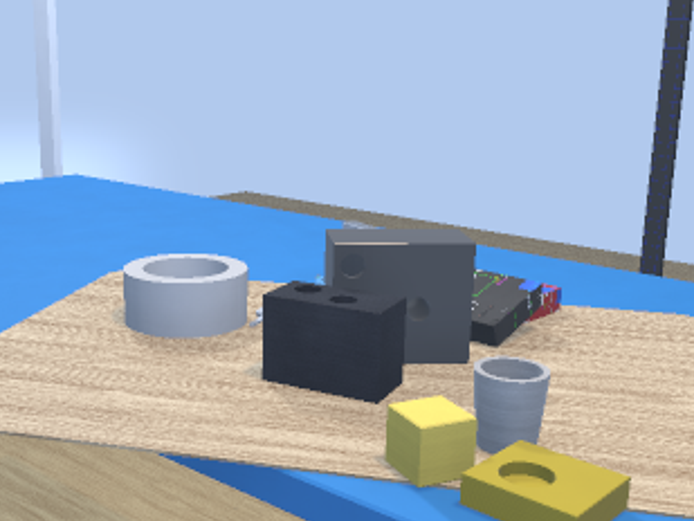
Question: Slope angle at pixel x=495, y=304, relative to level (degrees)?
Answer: 19°

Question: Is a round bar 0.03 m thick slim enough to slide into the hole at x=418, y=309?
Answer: no

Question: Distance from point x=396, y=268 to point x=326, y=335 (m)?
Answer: 0.09 m

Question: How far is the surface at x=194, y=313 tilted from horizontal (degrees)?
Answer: 90°

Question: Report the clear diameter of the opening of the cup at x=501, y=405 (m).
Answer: 0.04 m

